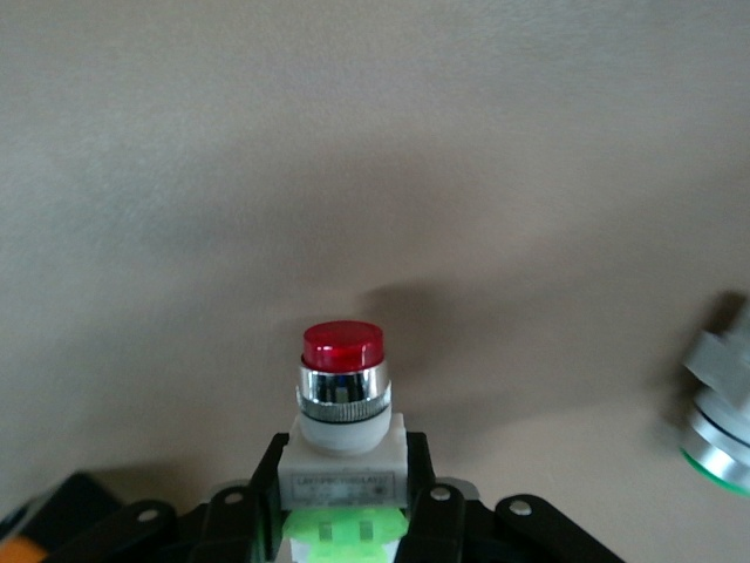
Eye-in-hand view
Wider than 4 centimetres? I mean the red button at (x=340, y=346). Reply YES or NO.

NO.

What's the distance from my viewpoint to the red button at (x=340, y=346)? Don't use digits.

Thirteen centimetres.

